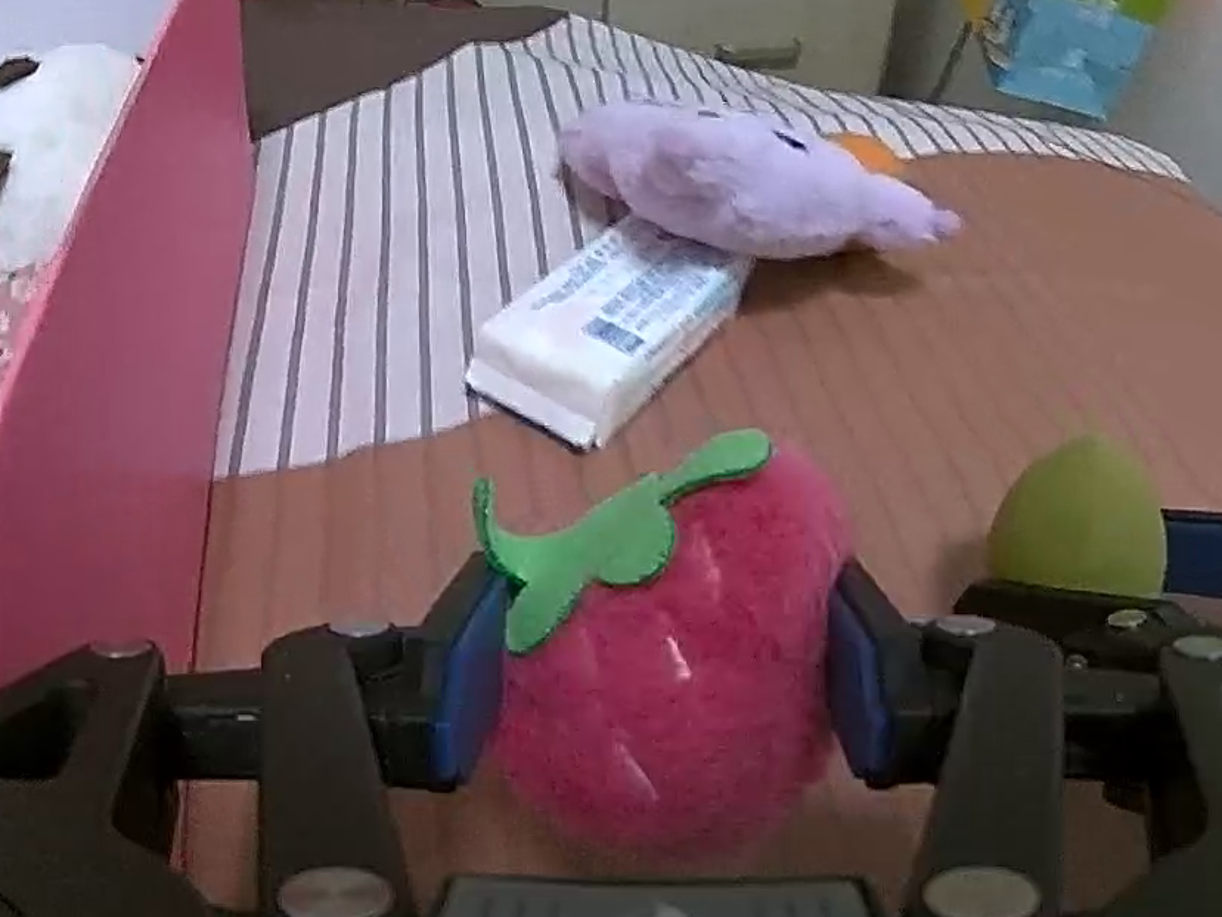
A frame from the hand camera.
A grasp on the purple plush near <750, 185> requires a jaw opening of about 4 centimetres.
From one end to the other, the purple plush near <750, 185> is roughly 12 centimetres.
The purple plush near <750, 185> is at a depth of 30 centimetres.
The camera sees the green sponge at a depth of 22 centimetres.
